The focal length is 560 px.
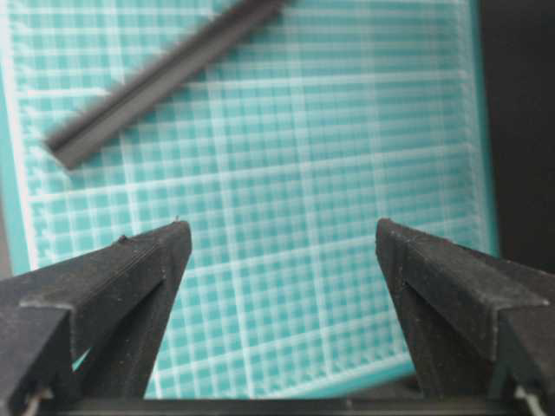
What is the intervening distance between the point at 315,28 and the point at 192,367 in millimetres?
198

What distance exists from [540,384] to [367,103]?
0.897 feet

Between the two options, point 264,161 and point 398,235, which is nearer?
point 398,235

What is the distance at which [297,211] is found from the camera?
31.8 cm

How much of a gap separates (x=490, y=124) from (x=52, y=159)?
0.273m

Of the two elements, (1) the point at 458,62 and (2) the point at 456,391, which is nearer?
(2) the point at 456,391

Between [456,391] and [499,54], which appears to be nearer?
[456,391]

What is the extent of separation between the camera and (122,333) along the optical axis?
0.126 m

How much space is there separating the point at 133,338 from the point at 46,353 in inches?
1.79

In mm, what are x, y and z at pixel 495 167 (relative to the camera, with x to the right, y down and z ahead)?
(148, -33, 377)

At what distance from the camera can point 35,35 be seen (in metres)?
0.259

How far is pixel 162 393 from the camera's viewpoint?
0.950 ft

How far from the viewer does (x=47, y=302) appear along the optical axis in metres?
0.091

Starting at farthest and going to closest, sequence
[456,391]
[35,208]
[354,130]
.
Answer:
1. [354,130]
2. [35,208]
3. [456,391]

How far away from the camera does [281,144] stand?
0.312m

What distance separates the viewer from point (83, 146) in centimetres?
25.6

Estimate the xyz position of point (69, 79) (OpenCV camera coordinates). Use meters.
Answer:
(-0.096, -0.065, 0.266)

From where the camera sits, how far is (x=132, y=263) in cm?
11.4

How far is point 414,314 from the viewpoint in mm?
128

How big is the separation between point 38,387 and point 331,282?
0.849 ft

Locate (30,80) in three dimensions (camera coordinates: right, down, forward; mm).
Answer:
(-112, -63, 259)

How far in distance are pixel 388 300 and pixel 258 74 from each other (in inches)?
6.13

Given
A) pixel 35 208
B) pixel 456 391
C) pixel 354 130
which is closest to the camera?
pixel 456 391
